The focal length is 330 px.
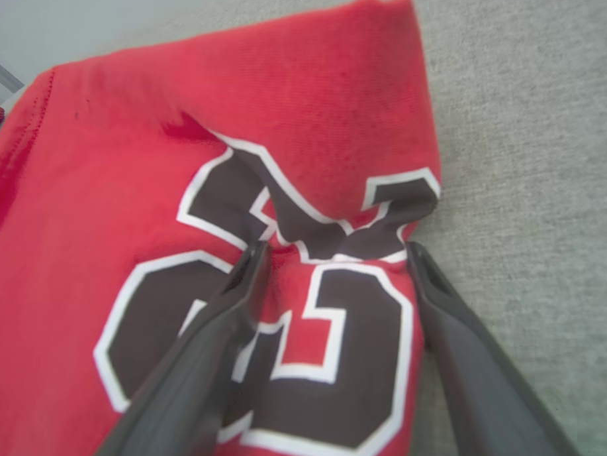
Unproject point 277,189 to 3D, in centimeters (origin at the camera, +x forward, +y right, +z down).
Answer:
(9.2, -0.7, -1.1)

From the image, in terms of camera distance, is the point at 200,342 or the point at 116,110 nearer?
the point at 200,342

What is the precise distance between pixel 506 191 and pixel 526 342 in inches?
1.58

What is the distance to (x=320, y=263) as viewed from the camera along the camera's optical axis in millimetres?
94

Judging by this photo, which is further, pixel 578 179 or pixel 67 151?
pixel 67 151

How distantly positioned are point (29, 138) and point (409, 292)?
0.176 meters

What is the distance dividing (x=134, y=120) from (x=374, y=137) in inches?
3.83

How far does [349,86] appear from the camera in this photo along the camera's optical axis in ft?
0.259

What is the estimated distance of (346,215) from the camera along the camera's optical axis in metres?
0.093

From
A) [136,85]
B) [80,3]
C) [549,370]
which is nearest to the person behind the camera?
[549,370]

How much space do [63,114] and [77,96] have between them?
11mm

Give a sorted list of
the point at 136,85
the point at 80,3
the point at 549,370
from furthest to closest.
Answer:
the point at 80,3
the point at 136,85
the point at 549,370

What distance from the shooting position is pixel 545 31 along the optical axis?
106 millimetres

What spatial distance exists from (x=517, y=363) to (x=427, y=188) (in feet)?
0.155

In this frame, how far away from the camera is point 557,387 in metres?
0.067

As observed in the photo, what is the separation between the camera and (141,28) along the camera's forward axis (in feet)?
1.029

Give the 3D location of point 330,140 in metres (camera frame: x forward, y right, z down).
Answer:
(0.084, 0.007, -0.023)

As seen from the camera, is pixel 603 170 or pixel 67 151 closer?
pixel 603 170

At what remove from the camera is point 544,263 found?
7.7 centimetres

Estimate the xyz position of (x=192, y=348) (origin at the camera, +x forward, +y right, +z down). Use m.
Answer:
(0.071, -0.023, 0.026)

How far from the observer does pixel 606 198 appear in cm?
7.7

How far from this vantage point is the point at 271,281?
0.102 m

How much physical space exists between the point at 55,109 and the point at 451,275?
0.175 metres
